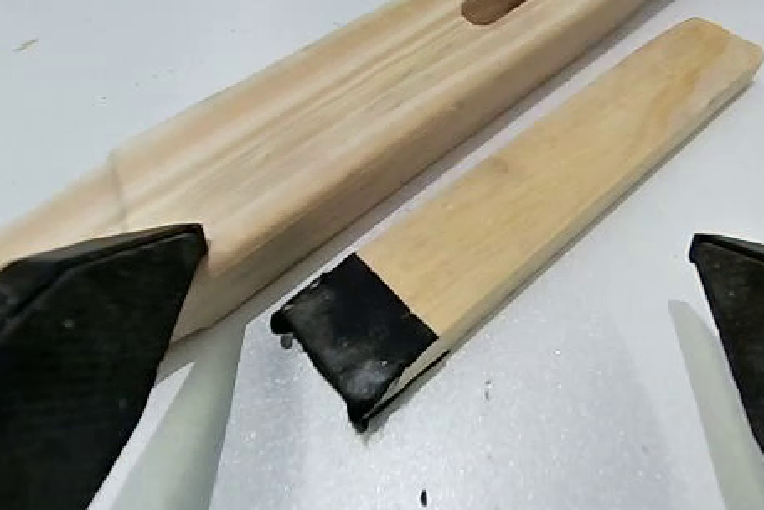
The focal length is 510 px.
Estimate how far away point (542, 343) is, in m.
0.114
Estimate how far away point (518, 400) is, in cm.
10.7
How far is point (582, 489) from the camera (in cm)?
9.9
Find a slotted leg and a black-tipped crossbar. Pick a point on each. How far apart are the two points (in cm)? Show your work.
Slotted leg: at (406, 74), depth ≈ 13.1 cm
Black-tipped crossbar: at (557, 175), depth ≈ 12.4 cm
Gap in the image plane ≈ 4.6 cm
Depth gap = 13.1 − 12.4 = 0.7 cm
Distance = √(gap in the image plane² + depth gap²) = √(4.6² + 0.7²) = 4.7 cm
